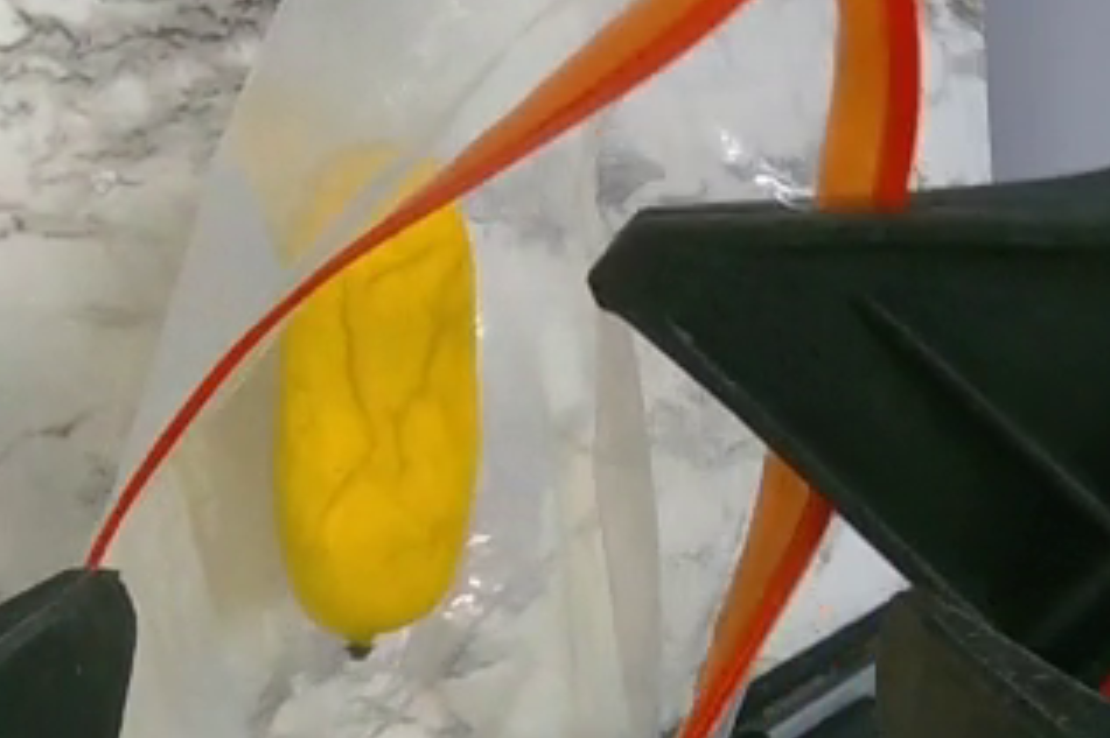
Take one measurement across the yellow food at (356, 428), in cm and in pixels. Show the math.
Real size ≈ 4.8 cm
Edge pixels: (278, 428), (477, 428)
Size in the image = 477 − 278 = 199 px
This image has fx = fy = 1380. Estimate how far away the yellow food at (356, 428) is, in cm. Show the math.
Depth = focal length × real size ÷ size in the image = 1380 × 4.8 ÷ 199 = 33.3 cm
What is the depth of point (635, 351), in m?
0.498
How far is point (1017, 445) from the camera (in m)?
0.183
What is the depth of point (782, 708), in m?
0.580
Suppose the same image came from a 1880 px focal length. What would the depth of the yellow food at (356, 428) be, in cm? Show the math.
Depth = focal length × real size ÷ size in the image = 1880 × 4.8 ÷ 199 = 45.3 cm
